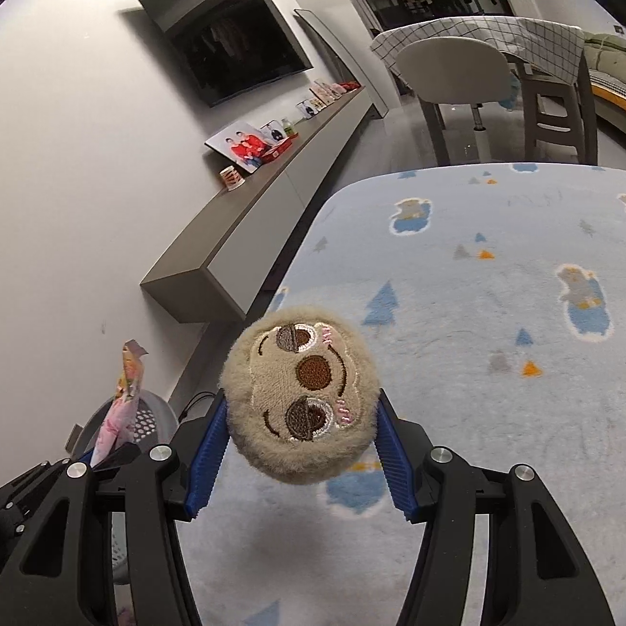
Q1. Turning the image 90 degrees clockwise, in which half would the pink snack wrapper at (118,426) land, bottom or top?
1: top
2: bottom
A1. 1

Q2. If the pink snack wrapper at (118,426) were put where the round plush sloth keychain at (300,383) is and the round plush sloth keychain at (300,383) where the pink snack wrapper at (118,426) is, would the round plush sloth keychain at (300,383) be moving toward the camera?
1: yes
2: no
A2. 2

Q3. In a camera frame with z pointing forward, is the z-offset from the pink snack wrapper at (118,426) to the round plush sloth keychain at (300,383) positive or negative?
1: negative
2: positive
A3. 1

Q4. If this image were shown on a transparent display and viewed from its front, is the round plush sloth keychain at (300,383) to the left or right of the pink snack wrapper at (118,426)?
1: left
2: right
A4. 2

